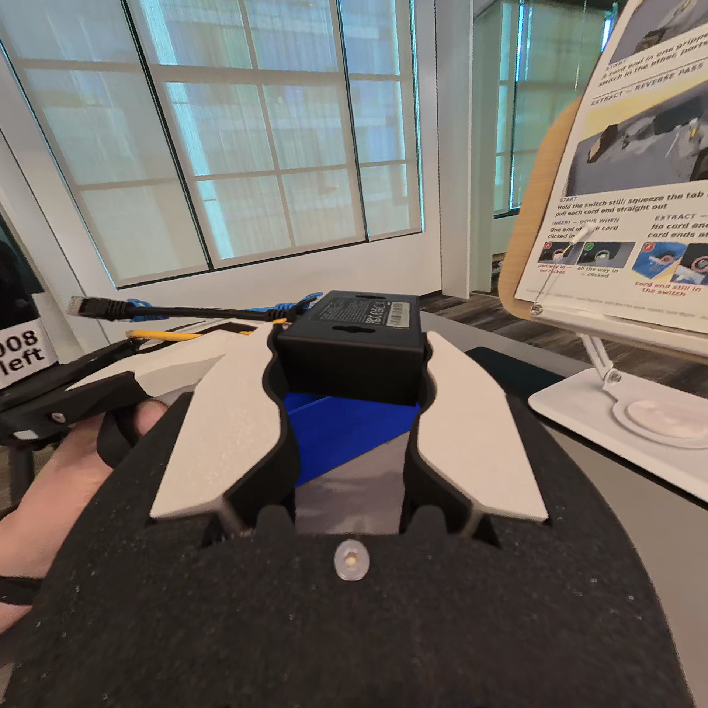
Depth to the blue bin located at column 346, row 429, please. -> 32 centimetres
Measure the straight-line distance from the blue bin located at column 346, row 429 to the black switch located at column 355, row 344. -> 23 centimetres
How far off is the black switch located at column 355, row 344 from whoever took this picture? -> 11 centimetres
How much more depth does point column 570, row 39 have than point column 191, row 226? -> 106 centimetres
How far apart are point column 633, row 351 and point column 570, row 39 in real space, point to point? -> 411 centimetres
